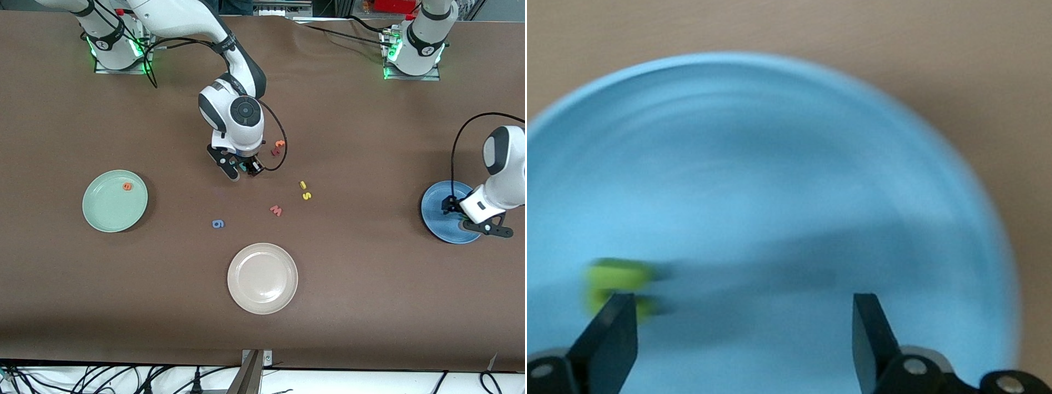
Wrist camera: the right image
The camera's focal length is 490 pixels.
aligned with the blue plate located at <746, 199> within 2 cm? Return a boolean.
false
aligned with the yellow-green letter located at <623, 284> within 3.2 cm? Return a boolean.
false
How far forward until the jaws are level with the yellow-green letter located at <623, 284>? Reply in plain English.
1.8 cm more.
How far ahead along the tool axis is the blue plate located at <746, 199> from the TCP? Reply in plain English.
2.0 cm.
